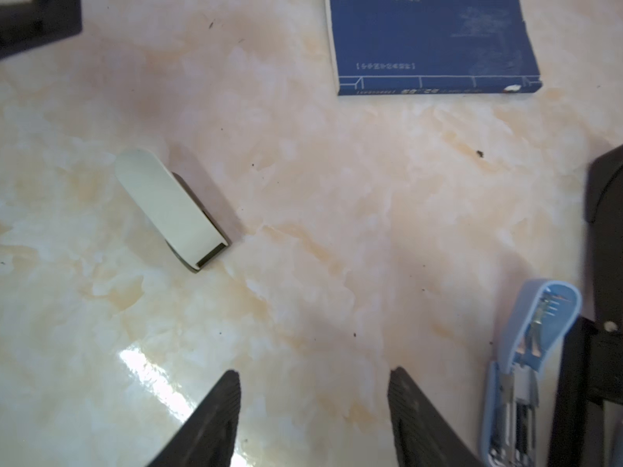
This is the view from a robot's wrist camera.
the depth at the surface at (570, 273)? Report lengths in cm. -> 19.8 cm, roughly.
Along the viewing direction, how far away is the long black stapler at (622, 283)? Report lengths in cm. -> The camera is 17.1 cm from the long black stapler at (622, 283).
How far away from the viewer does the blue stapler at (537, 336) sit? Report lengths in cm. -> 15.8 cm, roughly.
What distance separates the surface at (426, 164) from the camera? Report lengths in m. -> It's roughly 0.204 m from the lens.
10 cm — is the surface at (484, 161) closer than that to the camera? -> No
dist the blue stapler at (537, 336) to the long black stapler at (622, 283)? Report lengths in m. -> My estimate is 0.074 m.
